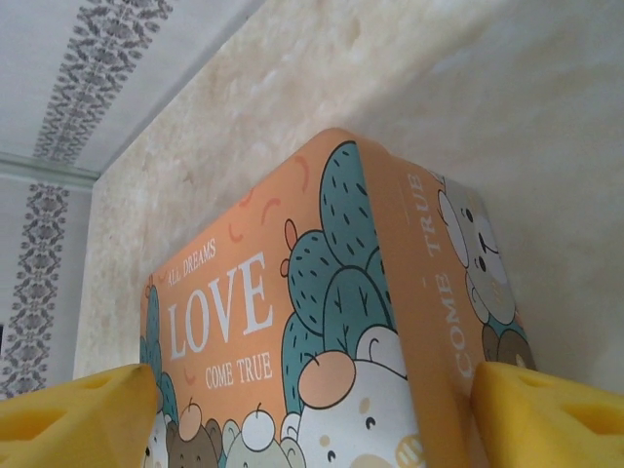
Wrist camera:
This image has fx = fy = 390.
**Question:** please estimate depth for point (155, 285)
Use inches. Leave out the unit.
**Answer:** 7.4

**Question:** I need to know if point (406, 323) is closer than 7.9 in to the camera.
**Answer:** yes

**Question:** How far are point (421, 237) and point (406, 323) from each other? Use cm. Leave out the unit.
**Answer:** 2.8

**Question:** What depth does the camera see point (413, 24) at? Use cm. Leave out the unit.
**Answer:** 18.2

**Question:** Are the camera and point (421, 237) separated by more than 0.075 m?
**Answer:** yes

